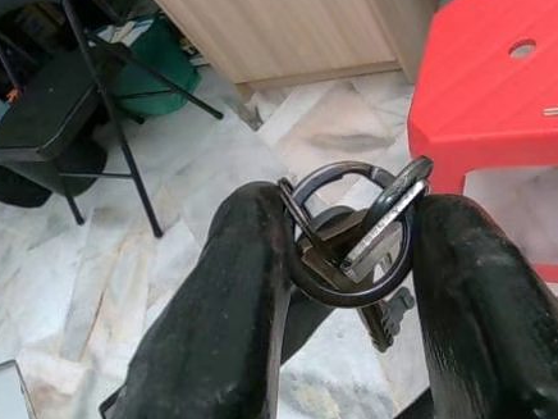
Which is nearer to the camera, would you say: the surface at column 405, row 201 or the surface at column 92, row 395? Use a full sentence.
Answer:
The nearer to the camera, of the surface at column 405, row 201 and the surface at column 92, row 395, is the surface at column 405, row 201.
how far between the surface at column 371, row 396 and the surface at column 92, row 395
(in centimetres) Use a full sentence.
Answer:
A string stretched from the surface at column 371, row 396 to the surface at column 92, row 395 would measure 79.1 cm.
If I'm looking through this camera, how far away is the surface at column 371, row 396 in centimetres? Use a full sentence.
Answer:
The camera is separated from the surface at column 371, row 396 by 98.2 cm.
